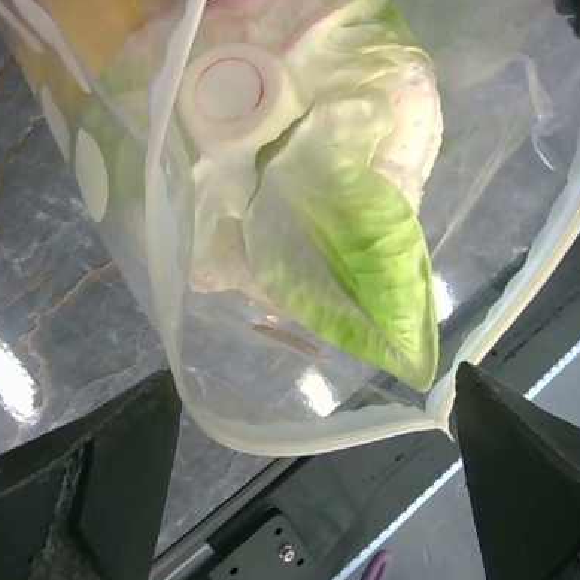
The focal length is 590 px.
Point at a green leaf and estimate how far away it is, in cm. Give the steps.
Location: (336, 246)
Edge pixels: (301, 120), (367, 362)
Apparent size = sqrt((367 - 301)**2 + (362 - 120)**2) = 251 px
True size ~ 7.0 cm
Depth = focal length * true size / apparent size = 590 * 7.0 / 251 = 16.5 cm
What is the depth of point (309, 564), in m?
0.44
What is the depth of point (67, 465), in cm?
8.6
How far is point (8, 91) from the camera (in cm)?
26.4
